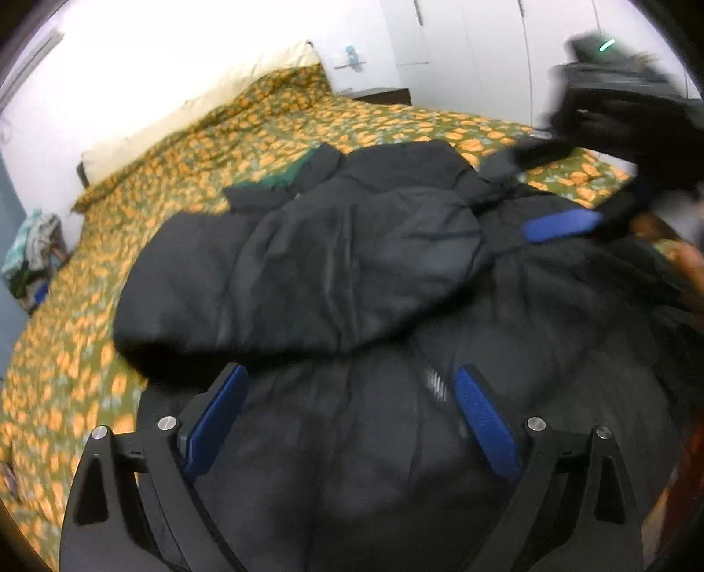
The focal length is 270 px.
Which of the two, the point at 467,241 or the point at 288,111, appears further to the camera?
the point at 288,111

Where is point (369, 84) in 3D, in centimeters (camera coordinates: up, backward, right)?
(150.8, -155.5, 14.4)

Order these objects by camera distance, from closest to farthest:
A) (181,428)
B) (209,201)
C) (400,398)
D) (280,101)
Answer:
(181,428) < (400,398) < (209,201) < (280,101)

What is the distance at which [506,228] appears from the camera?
233mm

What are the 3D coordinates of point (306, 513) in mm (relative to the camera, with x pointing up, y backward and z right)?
(-117, -107, -23)

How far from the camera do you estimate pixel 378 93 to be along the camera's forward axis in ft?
4.266

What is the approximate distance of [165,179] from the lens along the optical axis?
0.936 m

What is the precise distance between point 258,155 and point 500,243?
78.9 cm

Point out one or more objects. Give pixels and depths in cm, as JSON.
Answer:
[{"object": "bed", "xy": [220, 132], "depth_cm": 108.2}, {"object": "black jacket", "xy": [435, 383], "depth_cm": 14.7}]

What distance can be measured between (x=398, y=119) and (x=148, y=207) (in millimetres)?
933

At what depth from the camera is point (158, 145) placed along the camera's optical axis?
3.356 feet

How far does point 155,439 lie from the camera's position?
0.057m

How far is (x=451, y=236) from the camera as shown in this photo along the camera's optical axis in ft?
0.560

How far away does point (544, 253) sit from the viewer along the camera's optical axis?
0.193 meters

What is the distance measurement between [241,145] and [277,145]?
1.123 feet

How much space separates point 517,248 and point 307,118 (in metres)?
1.079

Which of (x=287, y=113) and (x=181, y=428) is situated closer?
(x=181, y=428)

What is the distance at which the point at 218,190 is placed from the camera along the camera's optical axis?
63.6cm
